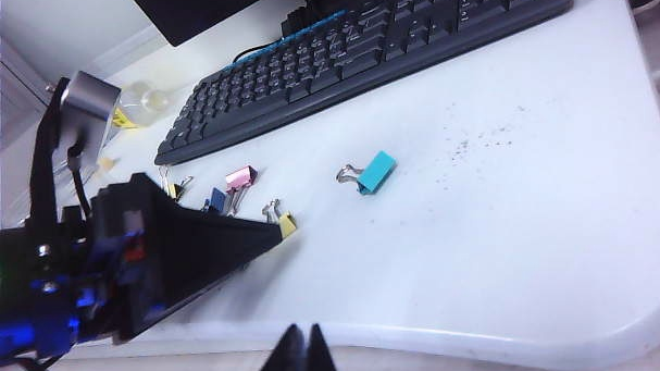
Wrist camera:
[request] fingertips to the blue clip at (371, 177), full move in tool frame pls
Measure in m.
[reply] right: 0.015, down: 0.093, forward: 0.178
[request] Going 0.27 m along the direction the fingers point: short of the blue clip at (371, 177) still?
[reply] no
